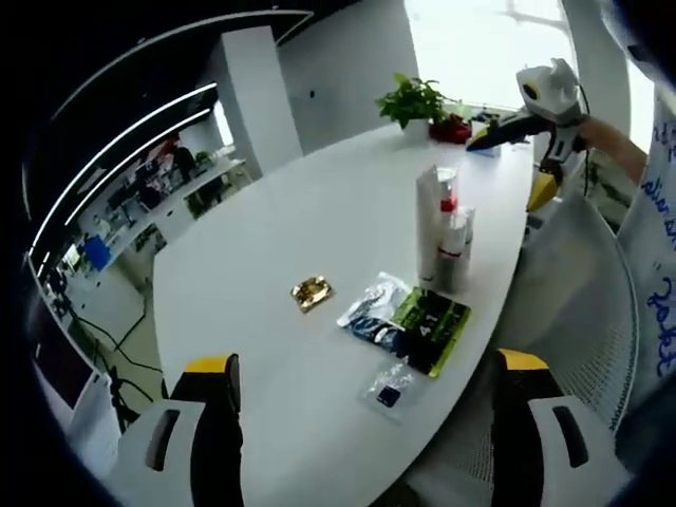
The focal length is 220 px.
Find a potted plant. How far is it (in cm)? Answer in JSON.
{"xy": [414, 105], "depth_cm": 81.4}
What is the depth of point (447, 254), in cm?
26.8
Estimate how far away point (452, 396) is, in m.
0.206
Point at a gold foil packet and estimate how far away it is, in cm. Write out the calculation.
Location: (315, 289)
Edges: (296, 301), (326, 282)
Size in the image = √((326 - 296)² + (301 - 282)²) = 36 px
True size ≈ 6.3 cm
Distance from the camera = focal length · true size / size in the image = 220 · 6.3 / 36 = 38.5 cm
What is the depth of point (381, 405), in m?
0.218
